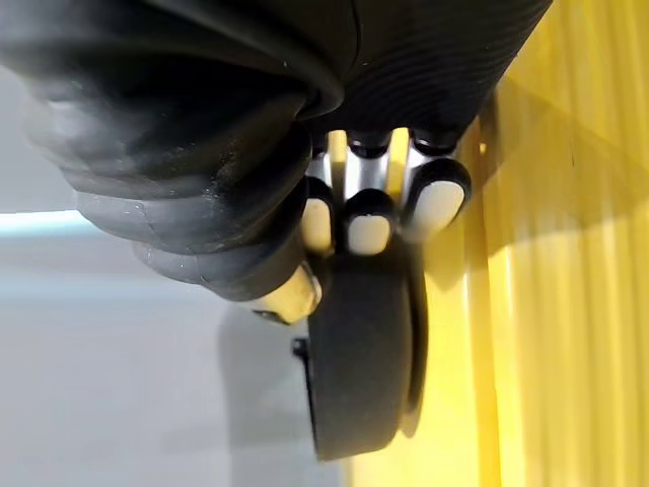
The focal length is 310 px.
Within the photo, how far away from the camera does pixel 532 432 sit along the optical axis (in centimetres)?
13.9

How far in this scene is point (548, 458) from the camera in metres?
0.135

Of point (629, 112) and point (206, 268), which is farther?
point (629, 112)

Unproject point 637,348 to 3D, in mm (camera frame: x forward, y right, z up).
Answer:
(117, 125, -36)

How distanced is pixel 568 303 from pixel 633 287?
0.072 feet

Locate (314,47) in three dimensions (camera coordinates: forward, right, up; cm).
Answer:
(5.4, 0.0, 3.7)

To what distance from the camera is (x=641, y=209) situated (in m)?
0.114

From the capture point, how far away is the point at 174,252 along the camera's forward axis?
68 millimetres

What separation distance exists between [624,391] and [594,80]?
0.125m

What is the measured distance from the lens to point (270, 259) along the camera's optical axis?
2.88 inches

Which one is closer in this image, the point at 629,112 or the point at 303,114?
the point at 303,114

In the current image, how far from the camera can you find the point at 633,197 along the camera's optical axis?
0.115 meters

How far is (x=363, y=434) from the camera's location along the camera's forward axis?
0.628 feet

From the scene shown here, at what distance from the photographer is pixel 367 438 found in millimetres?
193

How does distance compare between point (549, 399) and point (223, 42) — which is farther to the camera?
point (549, 399)

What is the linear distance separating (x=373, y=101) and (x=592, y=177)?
0.341 ft

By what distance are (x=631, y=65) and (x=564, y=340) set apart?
11.3 cm
